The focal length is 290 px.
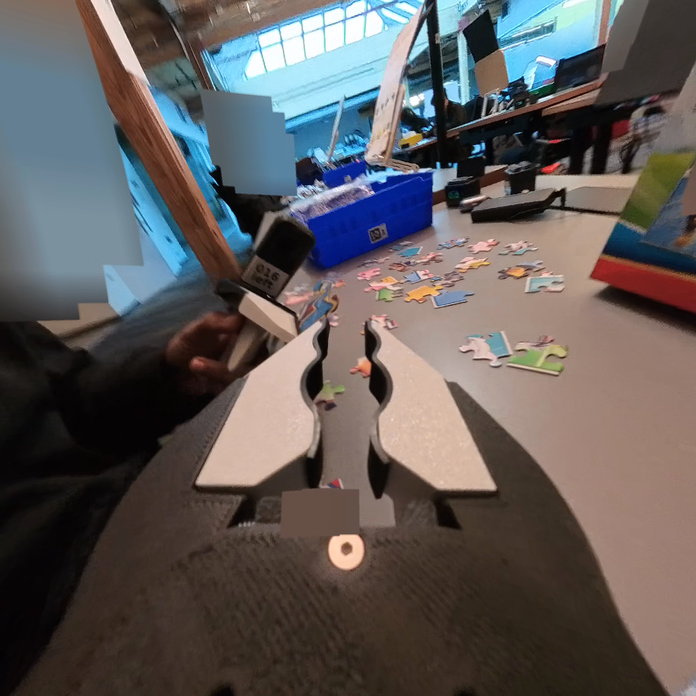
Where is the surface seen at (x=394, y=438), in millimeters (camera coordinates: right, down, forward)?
(12, 23, 74)

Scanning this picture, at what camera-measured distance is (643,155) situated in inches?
84.07

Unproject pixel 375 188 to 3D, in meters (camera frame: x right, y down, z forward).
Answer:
(0.071, -0.418, 0.765)

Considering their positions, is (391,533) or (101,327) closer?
(391,533)

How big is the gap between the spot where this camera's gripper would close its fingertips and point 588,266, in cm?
34.2

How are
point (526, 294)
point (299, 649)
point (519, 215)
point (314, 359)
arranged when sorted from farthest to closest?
point (519, 215), point (526, 294), point (314, 359), point (299, 649)

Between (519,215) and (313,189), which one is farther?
(313,189)

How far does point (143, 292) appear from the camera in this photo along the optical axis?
169.43 inches

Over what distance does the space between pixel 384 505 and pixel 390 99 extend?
4.592ft

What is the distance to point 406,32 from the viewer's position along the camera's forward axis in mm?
1058

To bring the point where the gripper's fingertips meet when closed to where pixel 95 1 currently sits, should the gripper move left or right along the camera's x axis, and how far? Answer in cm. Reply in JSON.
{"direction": "left", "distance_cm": 108.4}

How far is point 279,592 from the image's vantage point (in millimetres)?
45

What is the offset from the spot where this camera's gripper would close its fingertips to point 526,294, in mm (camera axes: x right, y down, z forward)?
(200, -46, 176)

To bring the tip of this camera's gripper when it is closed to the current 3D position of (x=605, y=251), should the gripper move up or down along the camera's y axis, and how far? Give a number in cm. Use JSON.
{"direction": "up", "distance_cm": 7.6}

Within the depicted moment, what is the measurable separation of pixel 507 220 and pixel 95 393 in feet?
2.169

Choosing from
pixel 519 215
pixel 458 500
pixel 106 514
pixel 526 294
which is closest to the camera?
pixel 458 500

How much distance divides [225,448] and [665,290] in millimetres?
334

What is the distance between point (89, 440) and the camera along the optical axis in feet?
0.985

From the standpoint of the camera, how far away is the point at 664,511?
0.469 ft

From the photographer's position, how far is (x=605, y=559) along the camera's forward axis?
0.443ft

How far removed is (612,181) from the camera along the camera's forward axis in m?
0.539

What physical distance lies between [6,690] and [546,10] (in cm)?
831.2

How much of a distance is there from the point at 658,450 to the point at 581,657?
192 millimetres

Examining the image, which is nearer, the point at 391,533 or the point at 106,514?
the point at 391,533

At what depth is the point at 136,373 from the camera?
0.298 metres

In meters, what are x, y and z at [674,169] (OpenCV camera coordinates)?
(0.254, -0.139, 0.227)

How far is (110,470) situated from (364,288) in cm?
37.4
